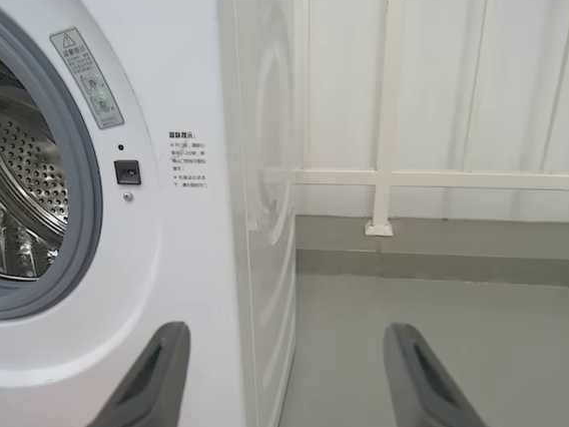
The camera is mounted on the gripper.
Guess how far pixel (101, 249) is from the lens. Measure in mm.
Answer: Roughly 465 mm.
From the camera, how far is pixel (143, 53)? Measure in mm.
Answer: Roughly 379 mm.
From where this photo was taken, how far away is pixel (320, 330)? Measure in mm.
Answer: Roughly 967 mm.
Which has the larger distance to the camera, pixel (364, 291) or pixel (147, 196)?
Answer: Pixel (364, 291).
